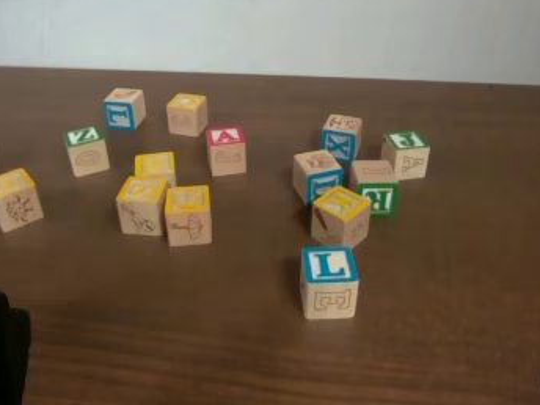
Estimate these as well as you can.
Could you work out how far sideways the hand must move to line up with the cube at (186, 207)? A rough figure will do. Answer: left: 6 centimeters
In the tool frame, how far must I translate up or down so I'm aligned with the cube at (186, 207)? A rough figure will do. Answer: down: 12 centimeters
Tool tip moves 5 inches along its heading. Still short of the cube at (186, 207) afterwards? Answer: yep
